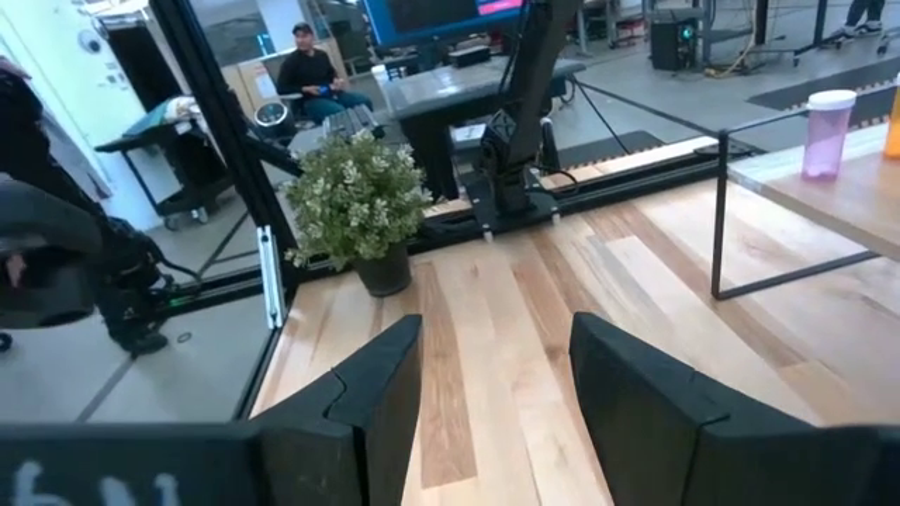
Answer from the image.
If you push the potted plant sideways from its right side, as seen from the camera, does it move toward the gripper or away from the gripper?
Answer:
away from the gripper
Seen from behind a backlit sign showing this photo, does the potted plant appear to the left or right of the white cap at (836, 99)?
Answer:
right
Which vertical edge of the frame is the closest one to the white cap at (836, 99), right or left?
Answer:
right
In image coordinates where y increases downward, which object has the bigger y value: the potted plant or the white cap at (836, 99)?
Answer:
the potted plant
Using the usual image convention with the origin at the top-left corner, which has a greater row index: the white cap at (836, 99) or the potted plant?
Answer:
the potted plant
